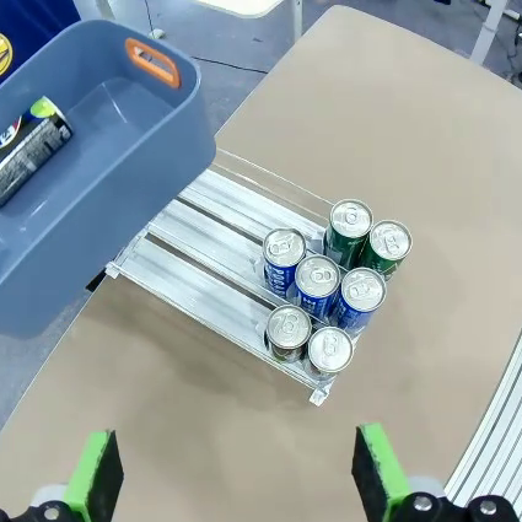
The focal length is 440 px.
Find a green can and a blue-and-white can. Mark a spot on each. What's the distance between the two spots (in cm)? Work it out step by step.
Green can: pixel (389, 242), depth ≈ 49.7 cm
Blue-and-white can: pixel (362, 289), depth ≈ 48.2 cm
Difference across the image ≈ 6.7 cm
Depth difference = 49.7 - 48.2 = 1.5 cm
Distance = sqrt(difference across the image^2 + depth difference^2) = sqrt(6.7^2 + 1.5^2) = 6.9 cm
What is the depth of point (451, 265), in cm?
62.6
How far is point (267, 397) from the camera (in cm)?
60.1
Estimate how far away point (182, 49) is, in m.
1.977
